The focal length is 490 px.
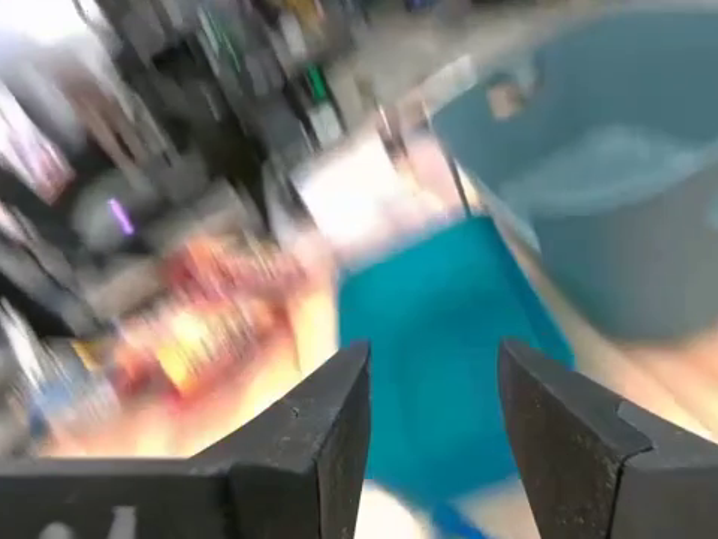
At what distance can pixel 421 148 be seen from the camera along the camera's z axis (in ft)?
2.14

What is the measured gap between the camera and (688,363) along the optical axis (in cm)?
24.8

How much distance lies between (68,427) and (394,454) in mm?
422

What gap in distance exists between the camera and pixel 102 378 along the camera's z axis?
1.716 ft

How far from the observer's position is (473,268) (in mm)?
357

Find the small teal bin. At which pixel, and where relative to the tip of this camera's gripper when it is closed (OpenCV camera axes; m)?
(434, 345), offset (0.038, 0.037, 0.247)

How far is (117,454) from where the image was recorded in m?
0.47

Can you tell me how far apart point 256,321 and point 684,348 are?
358 mm

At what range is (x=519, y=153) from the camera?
441mm

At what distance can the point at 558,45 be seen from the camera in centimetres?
40.5

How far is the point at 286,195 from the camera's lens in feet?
2.29

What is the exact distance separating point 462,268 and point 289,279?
0.758ft

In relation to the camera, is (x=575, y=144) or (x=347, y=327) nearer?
(x=347, y=327)

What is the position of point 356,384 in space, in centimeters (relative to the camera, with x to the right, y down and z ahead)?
(0.0, 1.9, 8.1)

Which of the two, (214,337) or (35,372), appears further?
(35,372)

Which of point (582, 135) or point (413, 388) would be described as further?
point (582, 135)

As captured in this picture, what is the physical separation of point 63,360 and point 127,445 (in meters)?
0.16

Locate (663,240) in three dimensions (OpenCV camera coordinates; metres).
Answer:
(0.139, -0.013, 0.209)
